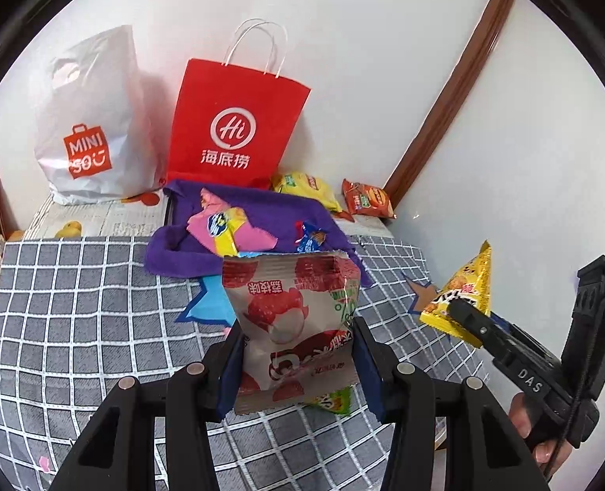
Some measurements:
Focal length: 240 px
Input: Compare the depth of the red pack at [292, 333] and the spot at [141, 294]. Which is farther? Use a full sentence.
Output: In this photo, of the red pack at [292, 333] and the spot at [141, 294], the more distant one is the spot at [141, 294].
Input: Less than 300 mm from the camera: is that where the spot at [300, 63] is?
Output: No
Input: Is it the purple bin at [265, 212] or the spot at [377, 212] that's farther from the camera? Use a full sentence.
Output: Between the purple bin at [265, 212] and the spot at [377, 212], the one lying at greater depth is the spot at [377, 212].
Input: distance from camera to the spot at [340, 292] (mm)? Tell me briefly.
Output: The spot at [340, 292] is at a depth of 95 mm.
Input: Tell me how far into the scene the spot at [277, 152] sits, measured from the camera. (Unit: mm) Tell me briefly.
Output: The spot at [277, 152] is at a depth of 462 mm.
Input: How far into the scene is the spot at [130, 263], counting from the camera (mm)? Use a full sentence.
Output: By my estimate, the spot at [130, 263] is 273 mm from the camera.
